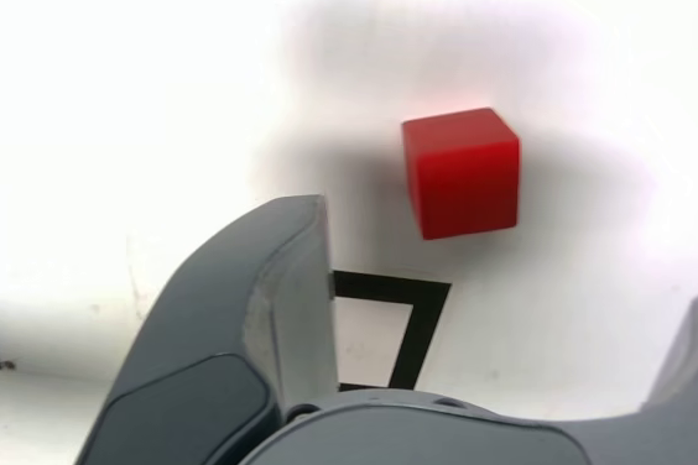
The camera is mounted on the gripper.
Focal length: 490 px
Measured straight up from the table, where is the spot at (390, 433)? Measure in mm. approximately 178 mm
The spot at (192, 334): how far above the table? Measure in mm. approximately 156 mm
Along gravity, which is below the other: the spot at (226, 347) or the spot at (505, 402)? the spot at (505, 402)
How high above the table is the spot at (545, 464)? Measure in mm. approximately 183 mm
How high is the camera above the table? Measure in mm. approximately 215 mm
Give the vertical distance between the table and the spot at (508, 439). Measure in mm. approximately 180 mm
